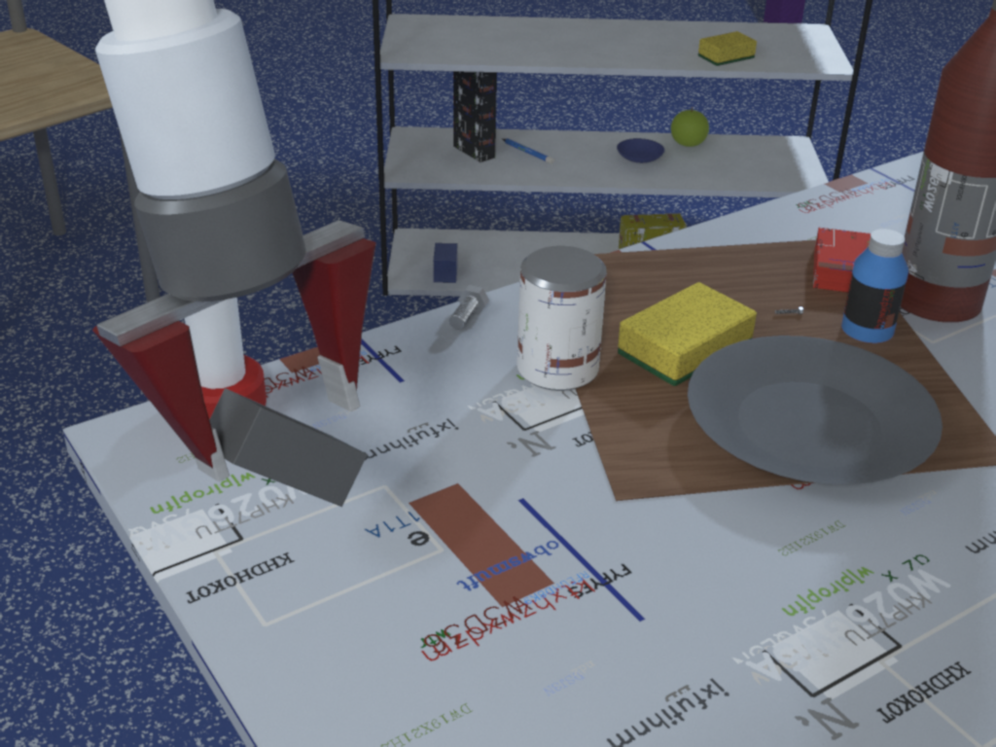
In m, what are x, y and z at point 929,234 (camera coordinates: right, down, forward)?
(0.406, -0.131, 1.219)

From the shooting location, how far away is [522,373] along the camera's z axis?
1.154 m

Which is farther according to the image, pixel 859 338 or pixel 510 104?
pixel 510 104

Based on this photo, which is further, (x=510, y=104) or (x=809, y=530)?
(x=510, y=104)

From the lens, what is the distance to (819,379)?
115.9cm

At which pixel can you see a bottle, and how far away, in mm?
[876,289], 1189 mm

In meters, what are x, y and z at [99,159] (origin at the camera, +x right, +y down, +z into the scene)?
(-0.973, -0.524, 3.160)

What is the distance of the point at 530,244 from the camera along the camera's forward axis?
2.830 metres

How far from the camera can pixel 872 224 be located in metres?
1.419

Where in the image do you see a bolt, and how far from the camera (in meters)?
(469,306), 1.227 meters

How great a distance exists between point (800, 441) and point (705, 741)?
1.094ft

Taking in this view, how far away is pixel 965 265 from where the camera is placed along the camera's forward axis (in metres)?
1.219

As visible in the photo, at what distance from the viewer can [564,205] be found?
3009 millimetres

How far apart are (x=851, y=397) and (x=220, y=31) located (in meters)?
0.757

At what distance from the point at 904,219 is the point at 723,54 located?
3.459ft

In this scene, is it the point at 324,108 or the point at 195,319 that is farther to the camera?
the point at 324,108

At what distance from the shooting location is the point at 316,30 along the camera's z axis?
12.815 ft

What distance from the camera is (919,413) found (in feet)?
3.608

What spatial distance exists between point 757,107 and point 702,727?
2.876 metres
